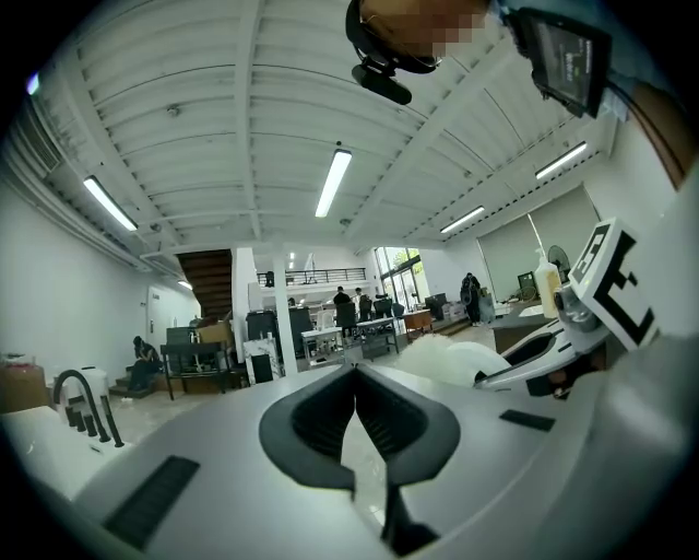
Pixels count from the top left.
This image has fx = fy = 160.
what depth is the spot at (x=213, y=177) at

1.59 meters

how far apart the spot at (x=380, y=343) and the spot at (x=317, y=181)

3.58 meters

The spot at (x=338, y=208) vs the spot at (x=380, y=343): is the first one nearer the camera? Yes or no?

yes

